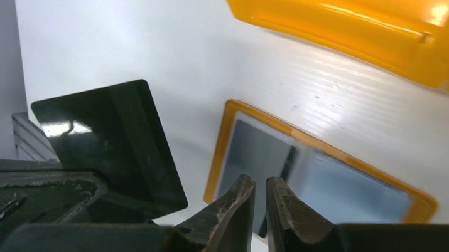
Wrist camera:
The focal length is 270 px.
Where does the pale blue rectangular card @ (352,188) sit laterally compared with the fingertips, in mm? A rough figure will do. Just the number. Count left as positive.

-60

From the fingertips, how far forward (along the gripper axis) is the pale blue rectangular card @ (352,188), in mm? A rough figure will do. Just the number.

11

